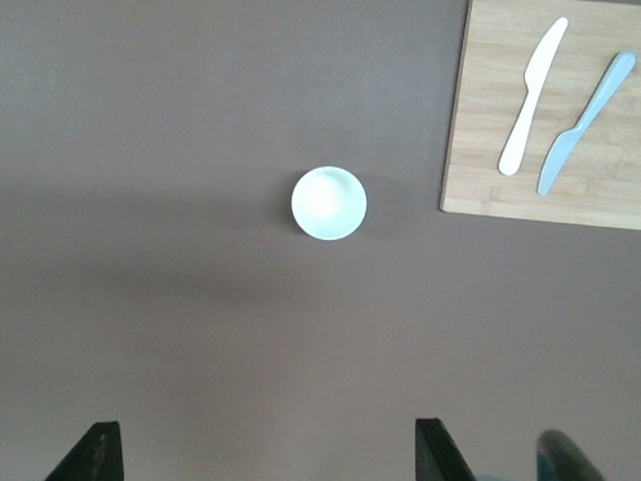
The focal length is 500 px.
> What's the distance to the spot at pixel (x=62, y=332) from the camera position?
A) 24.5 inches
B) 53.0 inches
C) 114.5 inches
A)
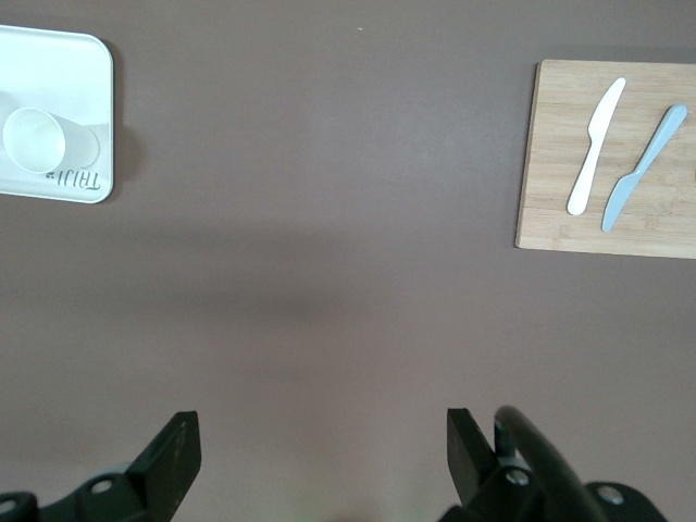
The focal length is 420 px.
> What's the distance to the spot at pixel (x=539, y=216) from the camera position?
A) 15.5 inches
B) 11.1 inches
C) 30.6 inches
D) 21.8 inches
D)
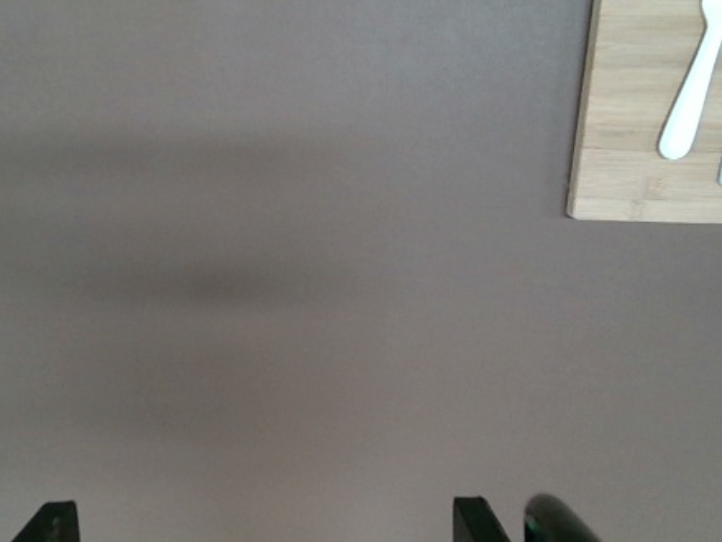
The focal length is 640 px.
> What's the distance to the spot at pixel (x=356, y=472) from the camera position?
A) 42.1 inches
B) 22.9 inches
B)
